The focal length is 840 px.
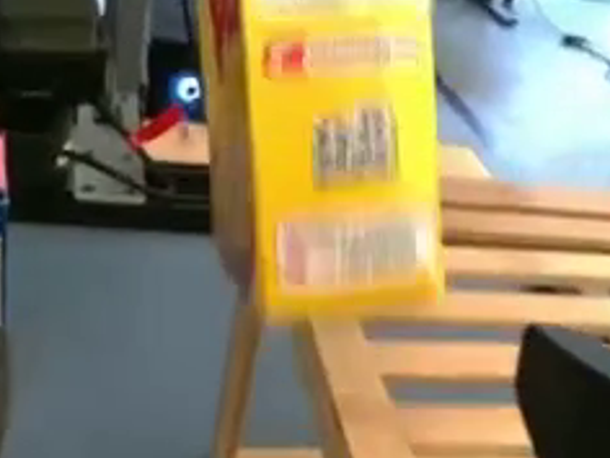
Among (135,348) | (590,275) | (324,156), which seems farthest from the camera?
(135,348)

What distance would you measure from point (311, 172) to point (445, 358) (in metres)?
0.096

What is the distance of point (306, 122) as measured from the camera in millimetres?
178

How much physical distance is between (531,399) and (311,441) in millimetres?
348

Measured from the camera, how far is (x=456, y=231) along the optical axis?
0.325m

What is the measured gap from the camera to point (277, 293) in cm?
19.4

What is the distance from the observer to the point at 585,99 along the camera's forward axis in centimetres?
369.2

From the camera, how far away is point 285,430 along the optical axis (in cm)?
44.7

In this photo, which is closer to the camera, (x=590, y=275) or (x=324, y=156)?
(x=324, y=156)

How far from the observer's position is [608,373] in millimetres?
95

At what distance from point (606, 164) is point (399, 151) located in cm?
313.0

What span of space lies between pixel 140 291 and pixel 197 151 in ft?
0.554

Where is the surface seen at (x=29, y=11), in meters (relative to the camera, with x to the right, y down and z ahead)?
(-0.168, -0.133, 0.494)

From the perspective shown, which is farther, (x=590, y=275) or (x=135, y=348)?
(x=135, y=348)

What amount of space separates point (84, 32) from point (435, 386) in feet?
1.159

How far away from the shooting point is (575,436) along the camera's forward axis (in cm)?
10.0

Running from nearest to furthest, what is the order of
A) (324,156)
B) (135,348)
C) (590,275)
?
(324,156)
(590,275)
(135,348)

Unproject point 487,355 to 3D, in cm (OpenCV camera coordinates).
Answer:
(5.3, 3.8, 25.8)

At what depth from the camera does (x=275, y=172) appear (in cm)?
18.1

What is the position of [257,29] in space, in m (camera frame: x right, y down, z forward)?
(-0.010, -0.041, 0.173)

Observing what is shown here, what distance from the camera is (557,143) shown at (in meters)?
3.219

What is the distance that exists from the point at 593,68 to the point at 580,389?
4291 mm
